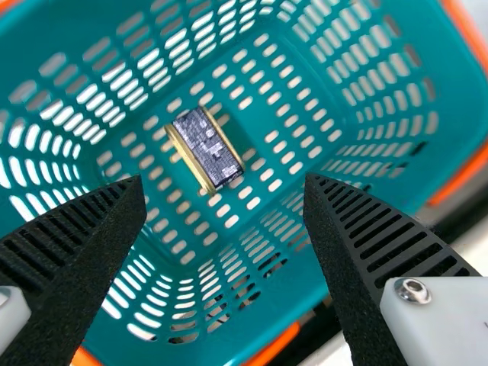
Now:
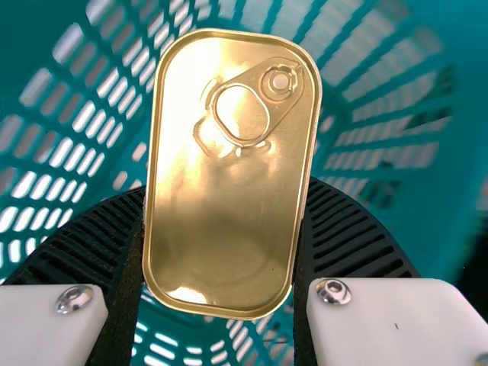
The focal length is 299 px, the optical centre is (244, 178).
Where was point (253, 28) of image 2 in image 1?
[301, 36]
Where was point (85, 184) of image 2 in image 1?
[123, 115]
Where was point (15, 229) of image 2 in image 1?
[63, 128]
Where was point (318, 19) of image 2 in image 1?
[355, 46]
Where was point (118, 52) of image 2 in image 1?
[192, 18]
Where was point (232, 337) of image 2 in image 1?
[200, 277]
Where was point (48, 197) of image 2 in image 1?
[94, 114]
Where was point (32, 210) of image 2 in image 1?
[80, 118]
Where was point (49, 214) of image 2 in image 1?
[88, 128]
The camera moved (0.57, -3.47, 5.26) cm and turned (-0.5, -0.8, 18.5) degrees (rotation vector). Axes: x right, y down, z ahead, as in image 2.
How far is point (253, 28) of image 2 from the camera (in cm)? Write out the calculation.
Match in image 1: (301, 36)
Lens distortion: small
Corrected for the turn = (301, 36) rotated by (0.5, 0.8, -18.5) degrees = (257, 21)
Parallax in y = 21 − 28 = -7 px, too small to triangulate
Depth ≈ 31.0 cm
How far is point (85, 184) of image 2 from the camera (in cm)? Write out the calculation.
Match in image 1: (123, 115)
Lens distortion: small
Corrected for the turn = (123, 115) rotated by (0.5, 0.8, -18.5) degrees = (114, 154)
Parallax in y = 154 − 184 = -30 px
Pixels from centre = 154 − 178 = -24 px
Depth = (focal length × move down − pixels from centre × move ahead) ÷ parallax = (299 × (-3.47) − (-24) × 5.26) ÷ (-30) = (-1037.53 − (-126.24)) ÷ (-30) = -911.29 ÷ (-30) = 30.4 cm
